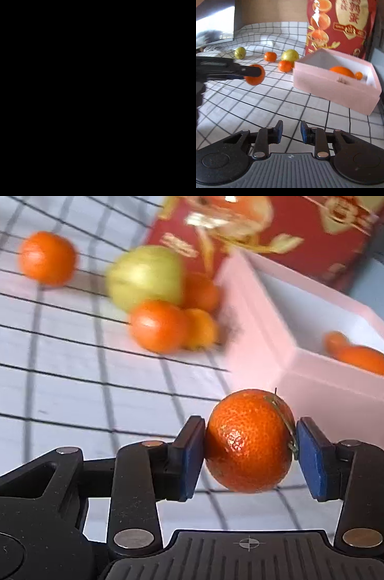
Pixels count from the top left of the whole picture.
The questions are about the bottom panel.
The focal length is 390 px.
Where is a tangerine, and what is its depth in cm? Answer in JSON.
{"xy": [249, 438], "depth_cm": 13.5}
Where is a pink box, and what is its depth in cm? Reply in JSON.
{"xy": [330, 400], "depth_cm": 26.7}
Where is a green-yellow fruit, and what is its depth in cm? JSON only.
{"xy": [146, 279], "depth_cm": 28.7}
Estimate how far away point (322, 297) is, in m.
0.450
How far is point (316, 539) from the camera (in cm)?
6.1
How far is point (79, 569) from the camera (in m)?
0.050
